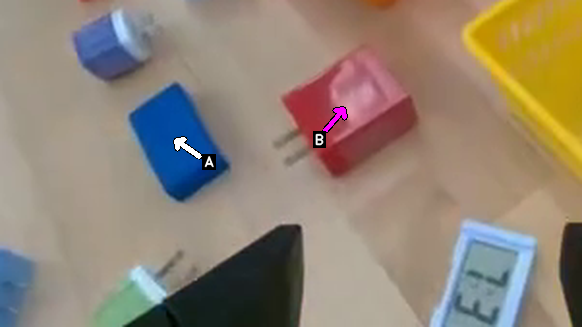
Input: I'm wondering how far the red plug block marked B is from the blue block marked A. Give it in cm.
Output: 9.8 cm.
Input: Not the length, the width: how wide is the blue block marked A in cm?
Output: 3.7 cm.
